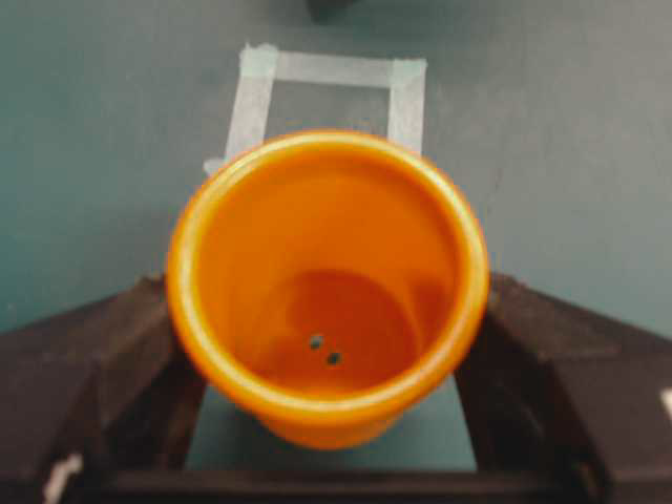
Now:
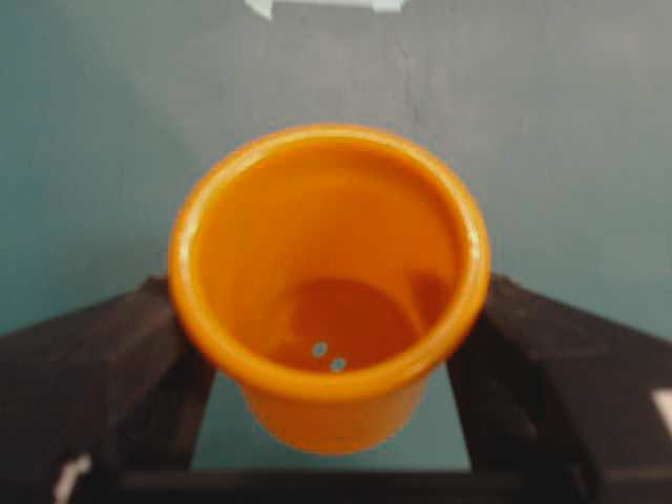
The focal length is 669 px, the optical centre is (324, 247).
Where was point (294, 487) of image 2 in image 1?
on the gripper
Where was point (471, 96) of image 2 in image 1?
hidden
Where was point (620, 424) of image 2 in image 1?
on the gripper
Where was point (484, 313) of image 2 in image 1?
on the gripper
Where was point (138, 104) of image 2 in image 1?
hidden
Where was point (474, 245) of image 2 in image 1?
moved
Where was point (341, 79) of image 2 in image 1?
hidden
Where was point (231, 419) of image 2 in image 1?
out of view
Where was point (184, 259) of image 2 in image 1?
moved
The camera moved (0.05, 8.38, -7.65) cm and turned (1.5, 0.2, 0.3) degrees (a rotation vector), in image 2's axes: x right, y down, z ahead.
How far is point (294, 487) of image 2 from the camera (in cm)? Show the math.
Same point in image 1: it moves with the camera, so can't triangulate
Depth ≈ 7.9 cm
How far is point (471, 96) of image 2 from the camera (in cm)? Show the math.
Same point in image 1: hidden, so can't triangulate
Depth ≈ 26.0 cm
